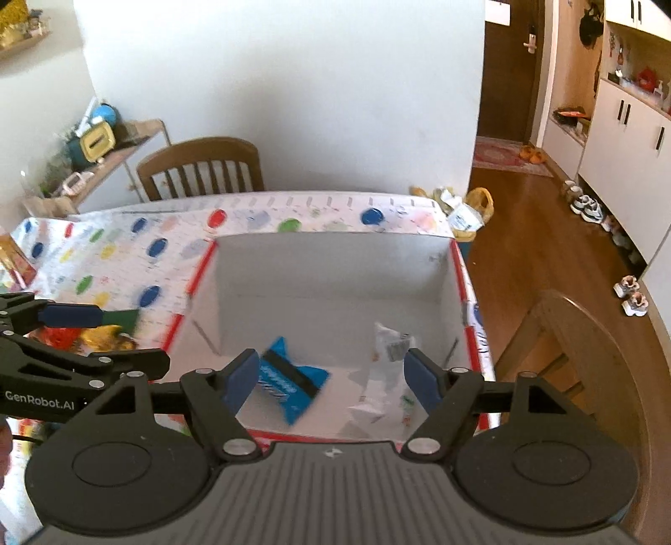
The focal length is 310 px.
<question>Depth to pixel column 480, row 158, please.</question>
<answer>2127 mm</answer>
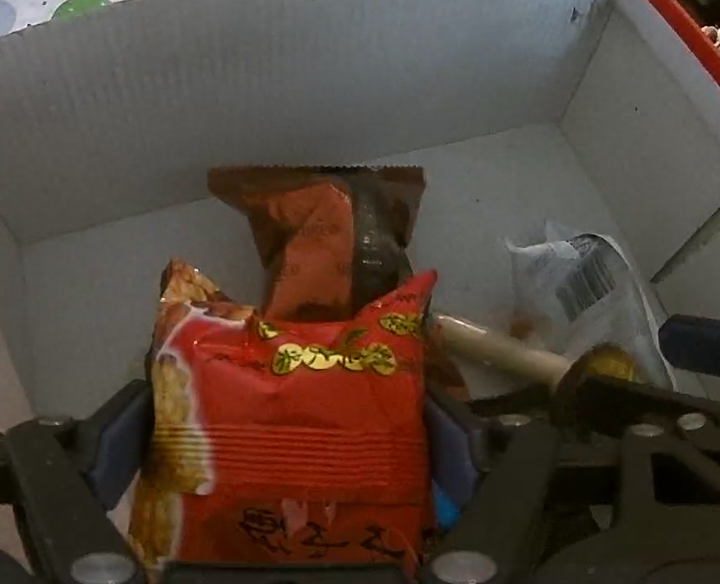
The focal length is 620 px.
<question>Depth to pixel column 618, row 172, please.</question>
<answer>263 mm</answer>
